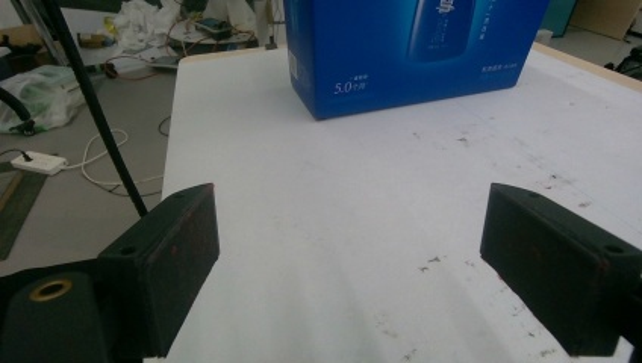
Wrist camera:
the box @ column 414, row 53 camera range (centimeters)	37
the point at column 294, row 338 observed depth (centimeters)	20
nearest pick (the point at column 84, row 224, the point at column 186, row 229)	point at column 186, row 229
